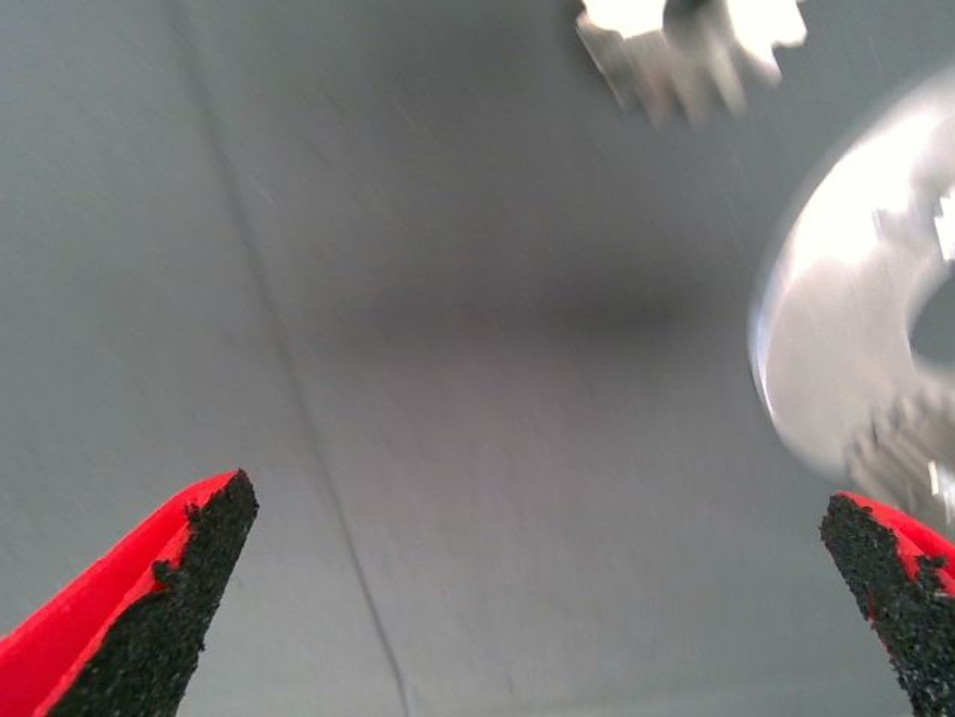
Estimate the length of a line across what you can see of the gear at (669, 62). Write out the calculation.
Actual size ≈ 4.2 cm
Edges: (596, 62), (776, 62)
Size in pixels = 776 − 596 = 180 px
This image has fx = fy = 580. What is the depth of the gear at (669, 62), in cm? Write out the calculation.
Distance from the camera = focal length × actual size / size in pixels = 580 × 4.2 / 180 = 13.5 cm
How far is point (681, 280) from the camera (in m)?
0.158
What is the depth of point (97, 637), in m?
0.061
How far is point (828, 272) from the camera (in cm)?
15.3
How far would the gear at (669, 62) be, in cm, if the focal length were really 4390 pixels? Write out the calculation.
Distance from the camera = focal length × actual size / size in pixels = 4390 × 4.2 / 180 = 102.4 cm
